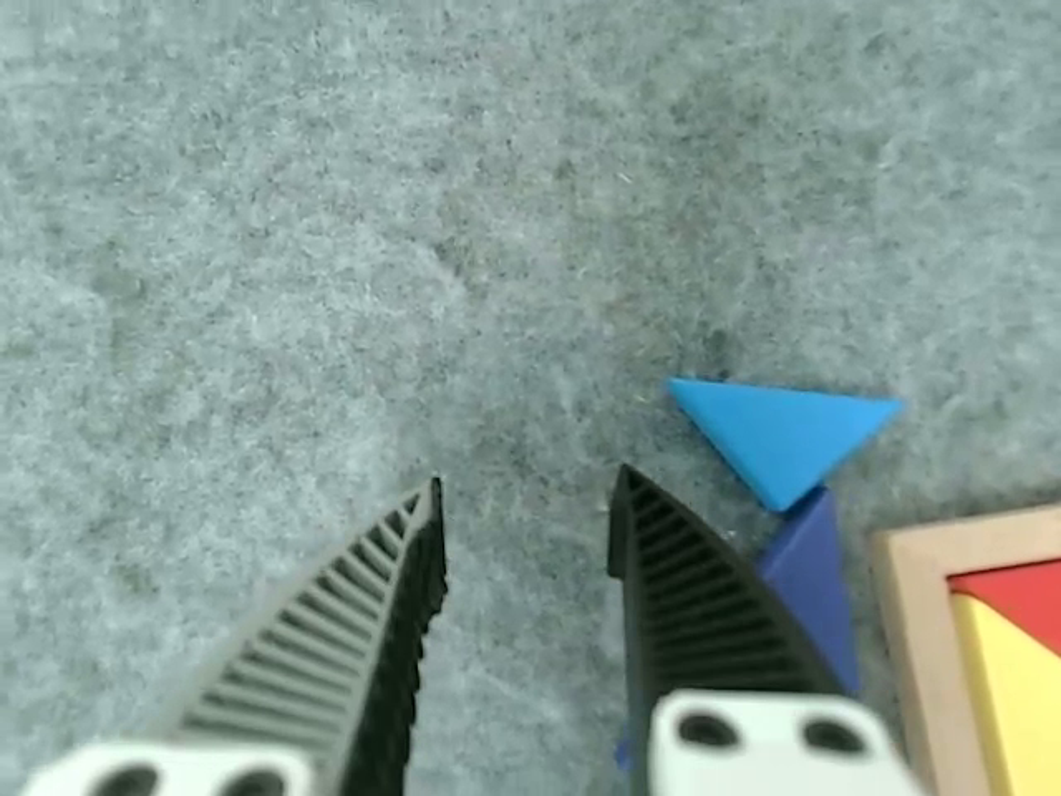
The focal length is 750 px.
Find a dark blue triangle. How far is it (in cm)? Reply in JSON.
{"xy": [801, 564], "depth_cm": 14.5}
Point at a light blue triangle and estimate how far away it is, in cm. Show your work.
Pixel: (783, 438)
Edges: (773, 509), (786, 391)
Span in pixels = sqrt((786 - 773)**2 + (509 - 391)**2) = 119 px
Physical span ~ 2.4 cm
Depth = focal length * physical span / span in pixels = 750 * 2.4 / 119 = 15.1 cm
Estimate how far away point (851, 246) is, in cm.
16.7
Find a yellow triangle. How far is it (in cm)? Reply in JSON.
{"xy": [1015, 675], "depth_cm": 14.6}
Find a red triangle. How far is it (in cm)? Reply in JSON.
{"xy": [1022, 592], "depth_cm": 14.8}
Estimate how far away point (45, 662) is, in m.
0.145
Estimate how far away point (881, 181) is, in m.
0.170
